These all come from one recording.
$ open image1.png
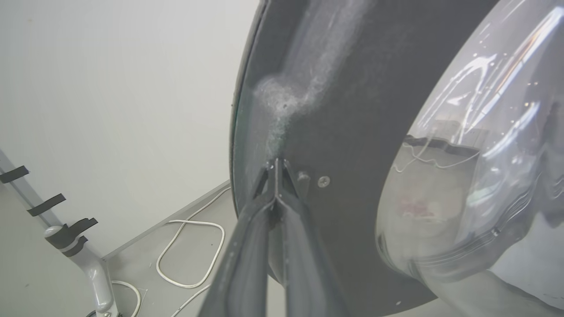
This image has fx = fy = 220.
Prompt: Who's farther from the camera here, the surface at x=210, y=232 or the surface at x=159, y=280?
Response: The surface at x=210, y=232

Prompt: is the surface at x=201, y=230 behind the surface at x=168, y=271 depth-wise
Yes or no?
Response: Yes

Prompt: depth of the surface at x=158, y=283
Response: 70.5cm

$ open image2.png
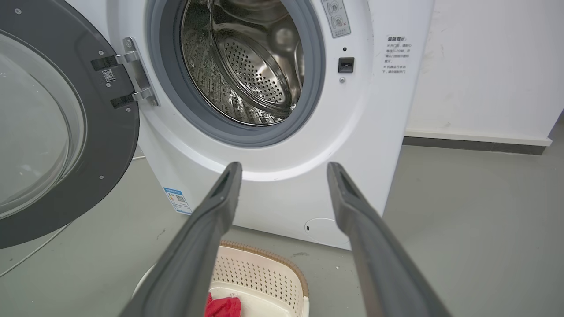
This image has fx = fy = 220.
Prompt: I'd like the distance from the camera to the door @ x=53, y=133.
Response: 36.7cm

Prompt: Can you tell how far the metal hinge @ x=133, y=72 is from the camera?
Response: 44.2cm

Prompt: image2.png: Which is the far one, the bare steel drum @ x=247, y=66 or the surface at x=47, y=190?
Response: The bare steel drum @ x=247, y=66

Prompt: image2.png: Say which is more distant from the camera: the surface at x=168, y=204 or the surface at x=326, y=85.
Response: The surface at x=168, y=204

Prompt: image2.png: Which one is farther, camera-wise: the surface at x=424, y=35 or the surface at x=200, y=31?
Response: The surface at x=200, y=31

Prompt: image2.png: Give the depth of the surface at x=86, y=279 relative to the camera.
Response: 59.8cm

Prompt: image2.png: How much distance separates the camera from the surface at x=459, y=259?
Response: 54.1cm

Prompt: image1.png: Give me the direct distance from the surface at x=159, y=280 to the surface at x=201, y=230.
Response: 21.0cm

